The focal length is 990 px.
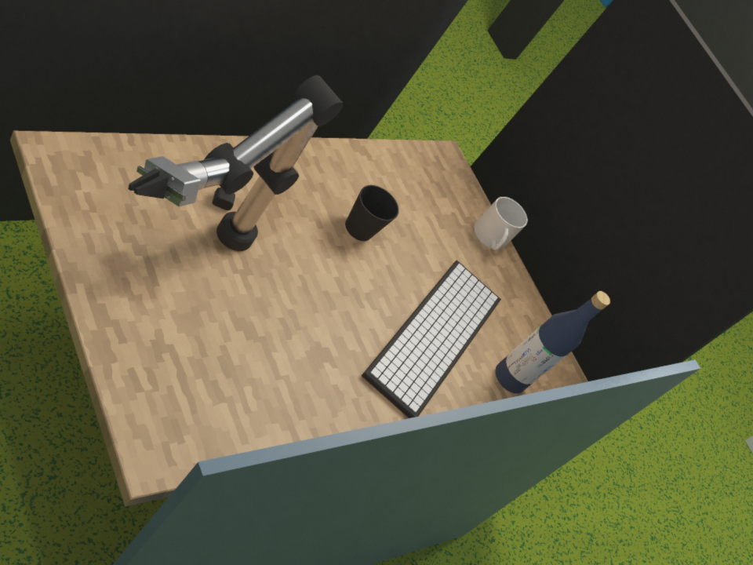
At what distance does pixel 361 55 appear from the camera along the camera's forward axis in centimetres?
238.8

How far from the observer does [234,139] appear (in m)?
2.032

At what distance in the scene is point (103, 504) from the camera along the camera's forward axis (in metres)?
2.097

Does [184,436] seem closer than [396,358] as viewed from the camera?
Yes

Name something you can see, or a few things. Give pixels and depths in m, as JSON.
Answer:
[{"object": "keyboard", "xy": [431, 340], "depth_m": 1.961}, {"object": "bottle", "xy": [547, 345], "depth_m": 1.900}]

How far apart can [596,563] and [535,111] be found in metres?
1.238

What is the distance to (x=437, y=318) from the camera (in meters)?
2.005

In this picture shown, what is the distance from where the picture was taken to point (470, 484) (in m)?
2.000

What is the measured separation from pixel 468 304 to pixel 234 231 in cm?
53.5

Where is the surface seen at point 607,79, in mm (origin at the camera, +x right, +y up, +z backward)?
(521, 458, -2223)

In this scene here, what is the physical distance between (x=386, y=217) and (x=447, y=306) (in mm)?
223

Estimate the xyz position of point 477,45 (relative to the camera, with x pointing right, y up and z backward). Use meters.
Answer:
(0.406, 0.956, -3.971)

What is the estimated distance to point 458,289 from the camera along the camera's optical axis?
6.837 feet

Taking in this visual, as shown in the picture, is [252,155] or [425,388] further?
[425,388]

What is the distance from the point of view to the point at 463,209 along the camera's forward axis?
89.85 inches

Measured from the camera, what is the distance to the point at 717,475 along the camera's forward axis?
3.169 meters

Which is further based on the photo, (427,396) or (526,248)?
(526,248)

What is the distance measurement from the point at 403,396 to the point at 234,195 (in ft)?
1.661
